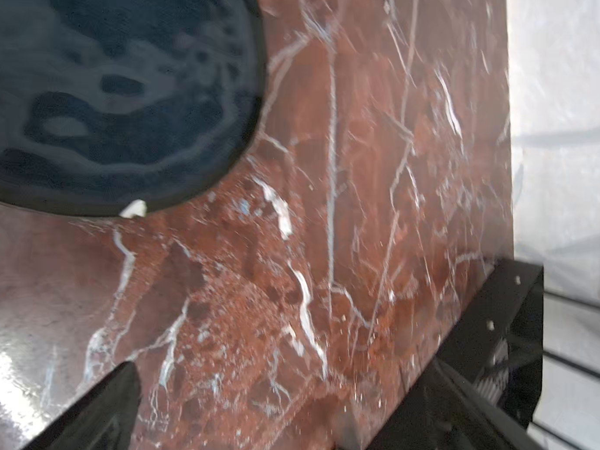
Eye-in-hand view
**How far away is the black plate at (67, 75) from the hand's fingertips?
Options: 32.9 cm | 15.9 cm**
15.9 cm

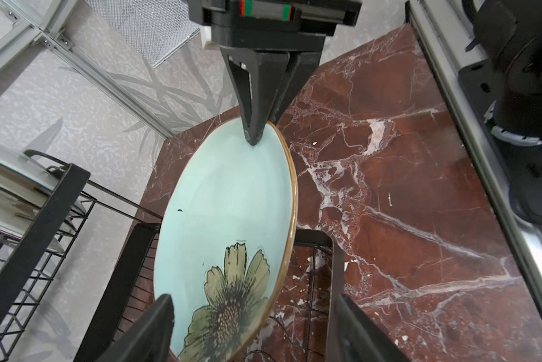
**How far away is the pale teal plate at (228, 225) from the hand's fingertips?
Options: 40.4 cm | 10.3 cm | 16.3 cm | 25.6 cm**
10.3 cm

